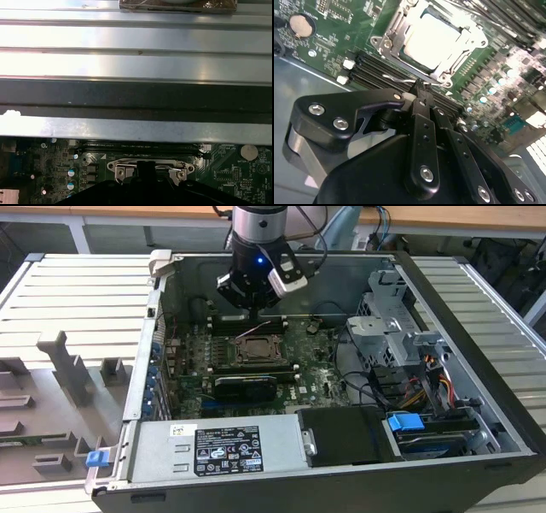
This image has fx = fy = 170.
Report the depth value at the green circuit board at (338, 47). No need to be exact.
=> 174 mm
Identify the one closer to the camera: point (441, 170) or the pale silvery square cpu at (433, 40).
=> Point (441, 170)
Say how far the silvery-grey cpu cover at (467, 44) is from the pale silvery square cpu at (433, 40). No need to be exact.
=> 35 mm
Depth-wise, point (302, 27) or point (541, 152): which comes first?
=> Point (302, 27)
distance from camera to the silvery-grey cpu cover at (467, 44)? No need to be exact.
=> 166 mm
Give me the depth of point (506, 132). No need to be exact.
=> 228 mm
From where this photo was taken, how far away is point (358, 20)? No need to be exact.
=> 160 mm
